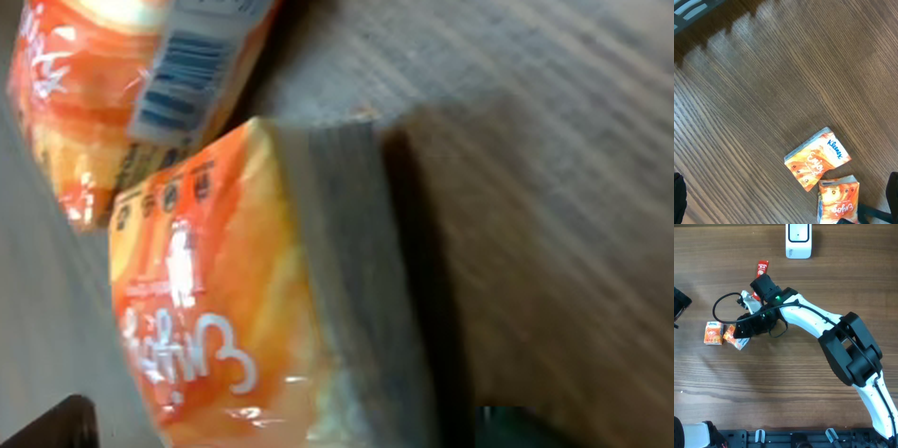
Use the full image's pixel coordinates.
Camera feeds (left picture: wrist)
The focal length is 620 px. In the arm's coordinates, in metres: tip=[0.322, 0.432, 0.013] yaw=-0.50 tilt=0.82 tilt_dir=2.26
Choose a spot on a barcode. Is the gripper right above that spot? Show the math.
Barcode: at (184, 61)
Going straight down, the gripper lands at: (286, 425)
Offset right in the picture ≈ -0.034 m
Offset up in the picture ≈ 0.058 m
Picture right, in the arm's axes = (cos(yaw), sin(yaw)) = (cos(-0.50), sin(-0.50)) = (0.878, -0.479)
Picture up, in the arm's axes = (-sin(yaw), cos(yaw)) = (0.479, 0.878)
Move = offset right * picture right + offset up * picture up = -0.034 * (0.878, -0.479) + 0.058 * (0.479, 0.878) = (-0.002, 0.067) m
Target = tip + move = (0.322, 0.432) + (-0.002, 0.067) = (0.320, 0.499) m
Distance to move = sqrt((-0.002)^2 + 0.067^2) = 0.067 m
Lined up (within 0.02 m)? 0.067 >= 0.02, so no
